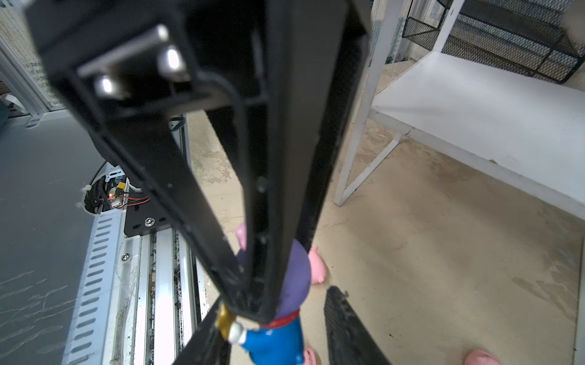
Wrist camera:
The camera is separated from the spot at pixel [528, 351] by 251 millimeters.
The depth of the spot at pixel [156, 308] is 261 millimeters.
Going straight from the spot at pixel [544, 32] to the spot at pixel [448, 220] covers 455 millimeters.
